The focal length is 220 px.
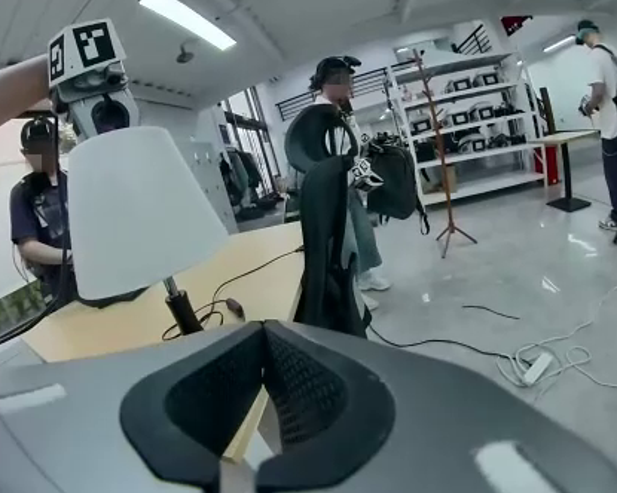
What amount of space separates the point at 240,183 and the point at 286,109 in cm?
226.0

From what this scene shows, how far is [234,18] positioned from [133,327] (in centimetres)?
292.6

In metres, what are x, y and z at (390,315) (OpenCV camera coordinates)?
(0.520, 0.439, 1.424)

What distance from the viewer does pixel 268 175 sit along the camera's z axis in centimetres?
505.3

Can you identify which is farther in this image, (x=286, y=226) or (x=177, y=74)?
(x=177, y=74)

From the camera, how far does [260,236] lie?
3.337 ft

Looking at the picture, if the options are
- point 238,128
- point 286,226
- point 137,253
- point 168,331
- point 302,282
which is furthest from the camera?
point 238,128

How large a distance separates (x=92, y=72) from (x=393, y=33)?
408.7cm

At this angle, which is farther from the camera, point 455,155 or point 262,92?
point 262,92

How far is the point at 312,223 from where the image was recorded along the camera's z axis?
1.456ft

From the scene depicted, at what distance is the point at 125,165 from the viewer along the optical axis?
16.9 cm

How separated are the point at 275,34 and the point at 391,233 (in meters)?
3.02

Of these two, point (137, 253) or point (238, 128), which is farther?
point (238, 128)

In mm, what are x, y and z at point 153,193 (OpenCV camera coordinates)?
(-155, -50, 188)

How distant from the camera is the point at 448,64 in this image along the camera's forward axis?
217.5 centimetres

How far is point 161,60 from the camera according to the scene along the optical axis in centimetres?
184.6

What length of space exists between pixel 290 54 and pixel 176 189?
12.914 ft

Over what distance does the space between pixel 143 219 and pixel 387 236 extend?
8.568 feet

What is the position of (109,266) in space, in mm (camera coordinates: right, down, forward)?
(-184, 26, 162)

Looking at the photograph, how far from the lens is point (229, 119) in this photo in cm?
420.2

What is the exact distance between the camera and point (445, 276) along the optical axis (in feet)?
5.28

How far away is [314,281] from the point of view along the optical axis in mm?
531

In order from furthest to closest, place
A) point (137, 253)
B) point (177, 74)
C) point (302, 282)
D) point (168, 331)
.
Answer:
1. point (177, 74)
2. point (302, 282)
3. point (168, 331)
4. point (137, 253)
